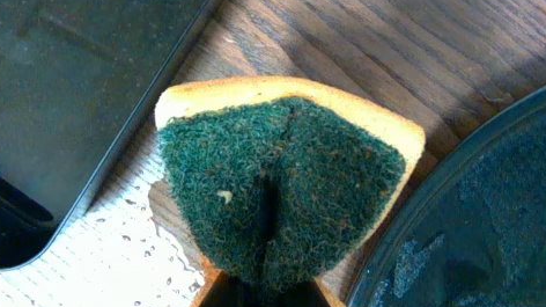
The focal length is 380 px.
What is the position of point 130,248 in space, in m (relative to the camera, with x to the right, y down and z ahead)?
(-0.073, 0.048, 0.190)

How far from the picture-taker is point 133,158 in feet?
0.617

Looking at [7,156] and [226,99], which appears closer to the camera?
[226,99]

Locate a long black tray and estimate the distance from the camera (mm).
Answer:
(30, 58), 183 mm

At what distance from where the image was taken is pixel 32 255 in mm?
149

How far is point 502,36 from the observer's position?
0.190 meters

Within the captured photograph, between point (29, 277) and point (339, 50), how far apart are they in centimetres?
19.6

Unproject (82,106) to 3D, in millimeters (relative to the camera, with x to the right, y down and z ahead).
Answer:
(-96, -24, 185)

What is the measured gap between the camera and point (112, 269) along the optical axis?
0.190 meters

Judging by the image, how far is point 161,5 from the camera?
0.602 ft

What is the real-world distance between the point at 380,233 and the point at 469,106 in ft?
0.258

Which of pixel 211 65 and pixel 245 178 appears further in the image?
pixel 211 65

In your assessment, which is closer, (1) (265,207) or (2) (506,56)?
(1) (265,207)

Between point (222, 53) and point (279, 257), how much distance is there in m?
0.134

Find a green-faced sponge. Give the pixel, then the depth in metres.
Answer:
[283, 191], 0.077 metres

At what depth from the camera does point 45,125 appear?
7.27 inches

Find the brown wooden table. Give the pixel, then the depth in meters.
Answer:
(445, 11), 0.189 meters

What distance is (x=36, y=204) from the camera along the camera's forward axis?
0.186 metres

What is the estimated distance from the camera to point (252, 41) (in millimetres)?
187

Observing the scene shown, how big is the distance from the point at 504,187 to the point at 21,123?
0.804 feet
